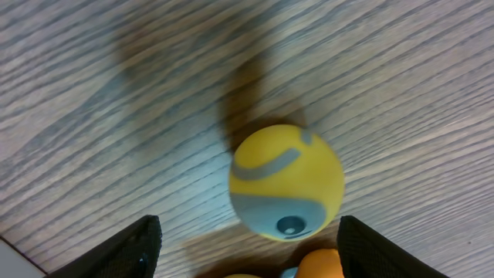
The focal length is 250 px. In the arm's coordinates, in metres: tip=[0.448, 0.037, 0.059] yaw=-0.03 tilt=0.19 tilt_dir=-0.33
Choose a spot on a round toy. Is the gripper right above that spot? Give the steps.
Round toy: at (287, 178)
Going straight down, the gripper lands at: (235, 191)
Offset right in the picture ≈ 0.020 m
Offset up in the picture ≈ 0.012 m
Picture right, in the arm's axes = (cos(yaw), sin(yaw)) = (cos(-0.03), sin(-0.03)) = (1.000, -0.030)
Picture up, in the arm's axes = (-sin(yaw), cos(yaw)) = (0.030, 1.000)
Move = offset right * picture right + offset up * picture up = 0.020 * (1.000, -0.030) + 0.012 * (0.030, 1.000) = (0.020, 0.011) m
Goal = tip + move = (0.448, 0.037) + (0.020, 0.011) = (0.468, 0.048) m
Distance to move = sqrt(0.020^2 + 0.011^2) = 0.023 m
Lined up (within 0.02 m)? 0.023 >= 0.02, so no
